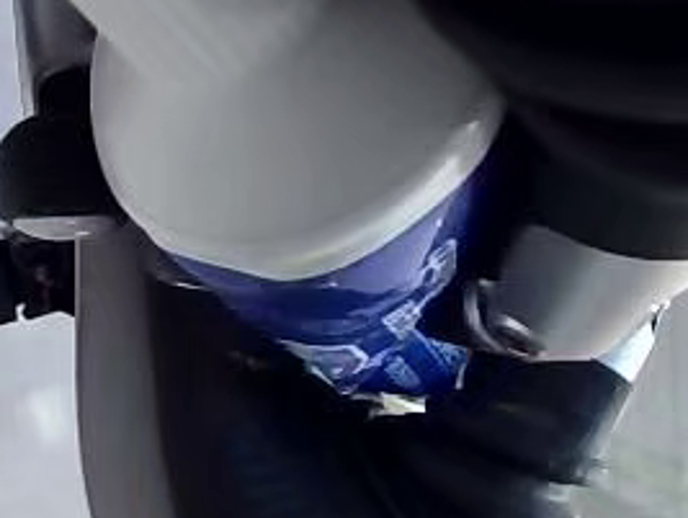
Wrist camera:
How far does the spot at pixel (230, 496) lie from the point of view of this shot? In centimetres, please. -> about 12.6 centimetres
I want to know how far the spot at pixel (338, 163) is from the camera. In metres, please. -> about 0.070 metres
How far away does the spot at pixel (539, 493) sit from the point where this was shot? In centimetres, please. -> about 13.4 centimetres
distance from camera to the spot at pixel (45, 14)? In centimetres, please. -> about 13.8 centimetres
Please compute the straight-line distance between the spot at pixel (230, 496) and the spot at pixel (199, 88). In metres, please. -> about 0.077 metres
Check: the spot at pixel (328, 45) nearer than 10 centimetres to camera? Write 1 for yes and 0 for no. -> 1
